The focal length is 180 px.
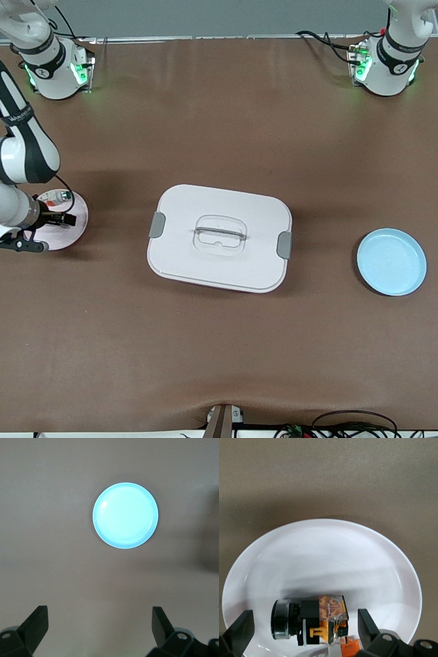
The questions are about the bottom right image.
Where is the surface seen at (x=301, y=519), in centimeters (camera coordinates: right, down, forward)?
(-2.4, -2.4, 15.5)

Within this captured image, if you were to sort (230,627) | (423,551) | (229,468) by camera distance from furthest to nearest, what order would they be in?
(423,551)
(229,468)
(230,627)

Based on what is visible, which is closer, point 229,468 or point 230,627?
point 230,627

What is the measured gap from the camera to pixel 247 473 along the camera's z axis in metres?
0.140

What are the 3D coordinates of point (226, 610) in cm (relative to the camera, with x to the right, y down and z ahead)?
(-9.6, 5.9, 15.7)

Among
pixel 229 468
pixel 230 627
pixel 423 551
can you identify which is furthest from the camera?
pixel 423 551

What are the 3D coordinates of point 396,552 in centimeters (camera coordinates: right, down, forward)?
(5.7, 0.4, 15.2)

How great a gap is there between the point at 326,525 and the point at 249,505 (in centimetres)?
6.9

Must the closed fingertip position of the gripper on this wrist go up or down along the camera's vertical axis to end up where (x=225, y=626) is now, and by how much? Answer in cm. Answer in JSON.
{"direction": "down", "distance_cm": 2.7}

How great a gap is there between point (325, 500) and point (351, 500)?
0.023 m

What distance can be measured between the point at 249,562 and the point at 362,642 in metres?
0.114

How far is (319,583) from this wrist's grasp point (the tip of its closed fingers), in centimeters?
3.0

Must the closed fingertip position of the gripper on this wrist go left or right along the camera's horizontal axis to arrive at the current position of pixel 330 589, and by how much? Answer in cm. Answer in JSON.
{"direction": "right", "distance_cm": 2.3}

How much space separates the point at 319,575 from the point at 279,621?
0.176 feet

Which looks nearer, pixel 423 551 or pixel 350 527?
pixel 350 527

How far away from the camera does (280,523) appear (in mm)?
154

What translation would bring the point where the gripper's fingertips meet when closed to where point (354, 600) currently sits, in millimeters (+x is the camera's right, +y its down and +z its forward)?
(48, -7, 18)

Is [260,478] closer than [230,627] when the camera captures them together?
No

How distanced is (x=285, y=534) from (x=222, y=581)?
0.085 metres

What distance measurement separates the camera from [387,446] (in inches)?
5.54

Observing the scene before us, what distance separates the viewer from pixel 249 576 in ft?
0.524

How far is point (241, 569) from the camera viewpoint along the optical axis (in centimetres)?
15.2

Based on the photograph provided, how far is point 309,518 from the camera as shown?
155 millimetres

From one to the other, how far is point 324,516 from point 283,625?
0.329 feet

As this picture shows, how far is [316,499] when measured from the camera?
0.150 metres

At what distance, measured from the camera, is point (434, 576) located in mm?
181

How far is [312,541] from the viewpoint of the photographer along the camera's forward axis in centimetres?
15.5
